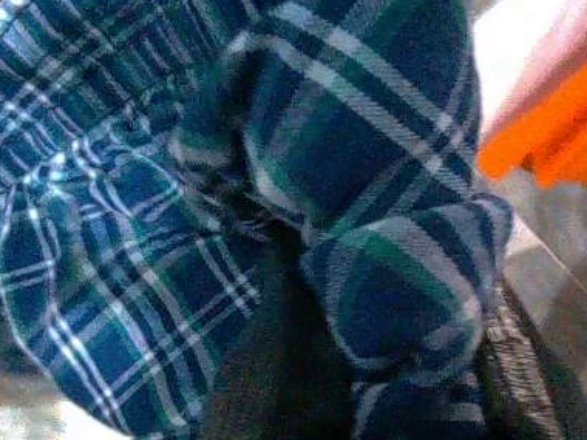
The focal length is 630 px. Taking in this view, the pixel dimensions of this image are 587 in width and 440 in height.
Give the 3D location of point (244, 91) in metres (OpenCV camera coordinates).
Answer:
(-0.006, -0.015, 0.075)

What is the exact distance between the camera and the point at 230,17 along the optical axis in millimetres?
86

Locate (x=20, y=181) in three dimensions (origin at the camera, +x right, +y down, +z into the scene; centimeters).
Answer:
(-5.2, -0.7, 12.3)

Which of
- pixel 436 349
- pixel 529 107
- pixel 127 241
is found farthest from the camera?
pixel 529 107

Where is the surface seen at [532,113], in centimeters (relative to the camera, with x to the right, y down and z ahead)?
(28.5, -12.7, 73.9)

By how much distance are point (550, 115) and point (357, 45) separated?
2.408 ft

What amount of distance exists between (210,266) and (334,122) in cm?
4.8

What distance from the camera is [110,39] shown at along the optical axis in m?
0.105

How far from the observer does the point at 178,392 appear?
104 mm

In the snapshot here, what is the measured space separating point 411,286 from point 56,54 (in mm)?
80

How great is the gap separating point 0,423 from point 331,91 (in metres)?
0.751

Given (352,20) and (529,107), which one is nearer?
(352,20)

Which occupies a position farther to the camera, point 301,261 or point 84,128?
point 84,128

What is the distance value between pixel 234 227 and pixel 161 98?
0.027 metres

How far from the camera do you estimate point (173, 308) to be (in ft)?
0.350

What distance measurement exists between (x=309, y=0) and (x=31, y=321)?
7.9cm

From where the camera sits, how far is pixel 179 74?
10.3 centimetres

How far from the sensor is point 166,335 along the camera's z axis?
106 mm

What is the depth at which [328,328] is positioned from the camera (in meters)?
0.065

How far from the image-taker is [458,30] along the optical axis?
0.063 meters

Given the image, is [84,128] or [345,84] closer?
[345,84]

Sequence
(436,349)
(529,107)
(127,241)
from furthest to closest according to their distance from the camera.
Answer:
(529,107) → (127,241) → (436,349)

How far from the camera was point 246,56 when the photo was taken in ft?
0.237
